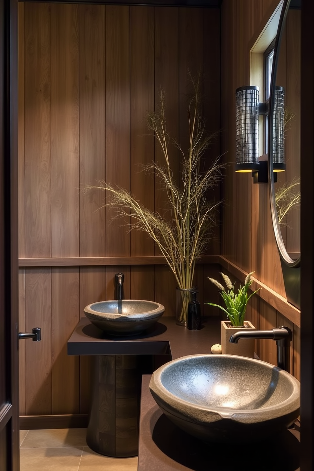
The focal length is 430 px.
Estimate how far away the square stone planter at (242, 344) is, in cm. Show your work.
Opposite edges: (244, 321), (244, 357)
Actual size: about 12.3 cm
Size in pixels = 357 - 321 = 36 px
Distance = focal length * actual size / size in pixels = 430 * 12.3 / 36 = 146.9 cm
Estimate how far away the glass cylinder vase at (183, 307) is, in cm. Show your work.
Opposite edges: (185, 289), (185, 326)
Actual size: about 20.1 cm
Size in pixels = 326 - 289 = 37 px
Distance = focal length * actual size / size in pixels = 430 * 20.1 / 37 = 233.6 cm
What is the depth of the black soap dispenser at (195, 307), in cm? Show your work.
Opposite edges: (194, 289), (194, 330)
Actual size: about 20.8 cm
Size in pixels = 330 - 289 = 41 px
Distance = focal length * actual size / size in pixels = 430 * 20.8 / 41 = 218.1 cm
